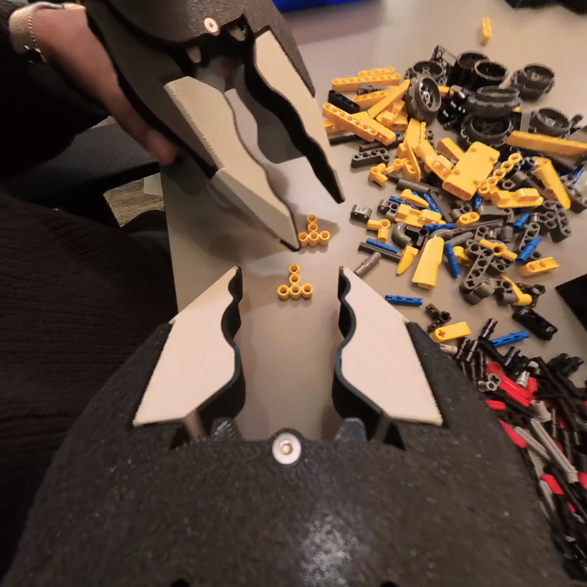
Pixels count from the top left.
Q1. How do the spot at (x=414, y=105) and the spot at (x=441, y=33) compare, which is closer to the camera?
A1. spot at (x=414, y=105)

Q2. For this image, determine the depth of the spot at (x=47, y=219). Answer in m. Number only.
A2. 0.167

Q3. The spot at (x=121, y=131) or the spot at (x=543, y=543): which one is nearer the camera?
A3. spot at (x=543, y=543)

